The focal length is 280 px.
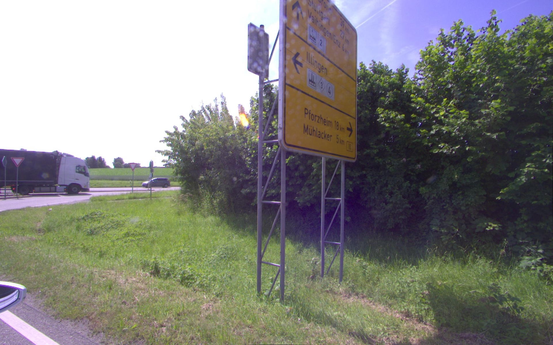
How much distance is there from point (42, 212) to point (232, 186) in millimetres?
9843

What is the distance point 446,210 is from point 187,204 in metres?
9.97

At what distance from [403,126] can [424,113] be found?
1344mm

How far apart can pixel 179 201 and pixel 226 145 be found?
17.4 ft

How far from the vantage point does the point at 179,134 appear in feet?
44.8

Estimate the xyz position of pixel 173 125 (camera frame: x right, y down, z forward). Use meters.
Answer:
(-5.37, -2.61, 14.71)

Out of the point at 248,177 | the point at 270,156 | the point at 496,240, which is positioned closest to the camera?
the point at 496,240

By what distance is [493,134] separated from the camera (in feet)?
19.4

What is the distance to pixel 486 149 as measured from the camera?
561 centimetres

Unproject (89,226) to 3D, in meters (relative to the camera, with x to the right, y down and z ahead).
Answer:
(-6.46, 1.61, 9.72)

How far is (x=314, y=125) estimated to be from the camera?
426 cm

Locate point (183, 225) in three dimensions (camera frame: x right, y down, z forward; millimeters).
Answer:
(-3024, 1496, 9120)

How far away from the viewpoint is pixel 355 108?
5648mm

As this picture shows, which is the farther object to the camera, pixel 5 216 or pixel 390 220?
pixel 5 216

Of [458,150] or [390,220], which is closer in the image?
[458,150]

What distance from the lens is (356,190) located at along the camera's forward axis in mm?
7942

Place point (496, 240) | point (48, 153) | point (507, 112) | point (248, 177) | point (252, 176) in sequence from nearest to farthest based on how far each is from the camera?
point (507, 112), point (496, 240), point (248, 177), point (252, 176), point (48, 153)

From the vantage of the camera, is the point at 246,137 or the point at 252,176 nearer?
the point at 246,137

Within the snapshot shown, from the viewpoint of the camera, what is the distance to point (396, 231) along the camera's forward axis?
7.33 meters

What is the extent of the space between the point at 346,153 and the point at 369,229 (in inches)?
125

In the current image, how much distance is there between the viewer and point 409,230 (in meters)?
6.74

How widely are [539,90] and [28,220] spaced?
54.8ft

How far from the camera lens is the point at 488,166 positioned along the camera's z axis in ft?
20.5
